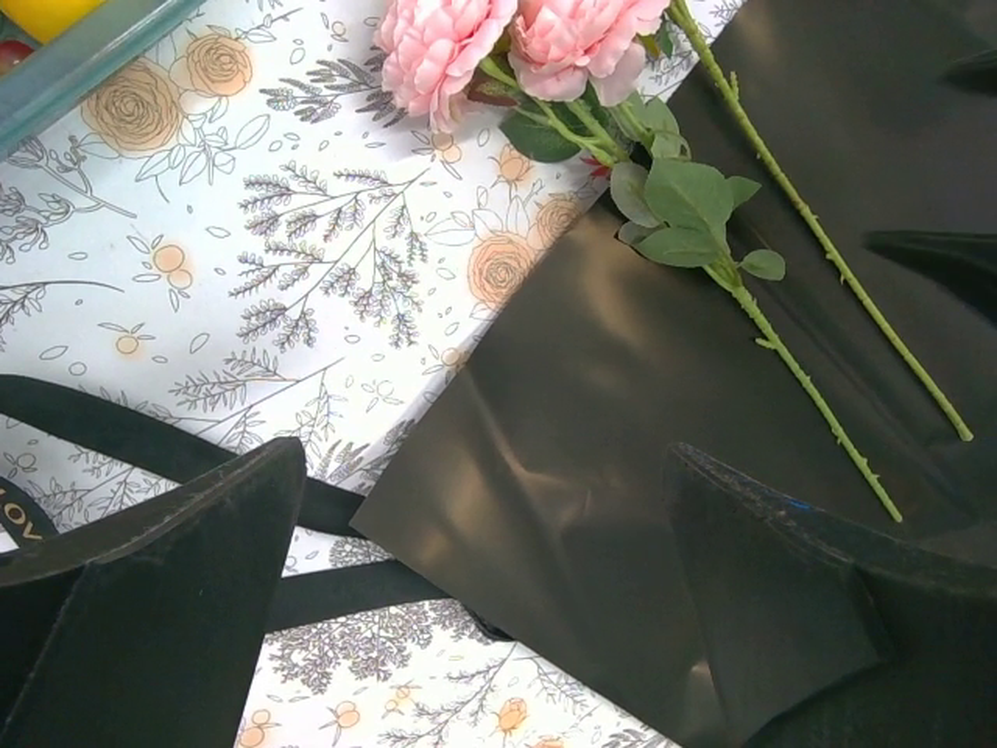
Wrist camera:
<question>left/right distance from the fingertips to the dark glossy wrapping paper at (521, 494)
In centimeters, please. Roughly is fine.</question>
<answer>Right 2 centimeters.</answer>
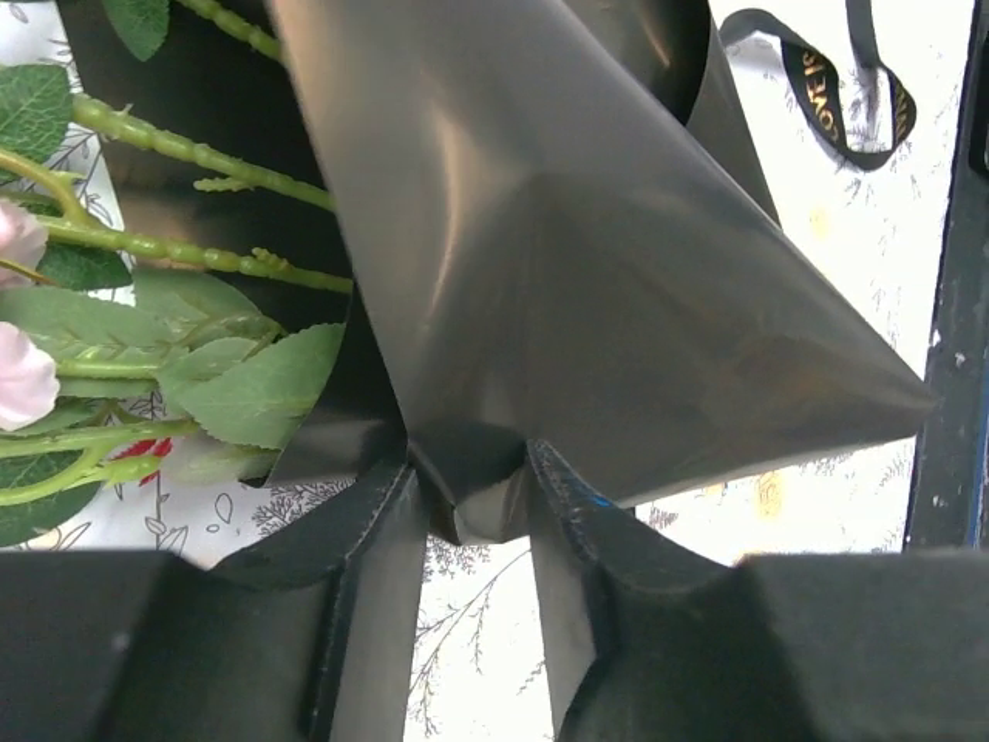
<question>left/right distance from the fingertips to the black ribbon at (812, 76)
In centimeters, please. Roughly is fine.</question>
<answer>Right 17 centimeters.</answer>
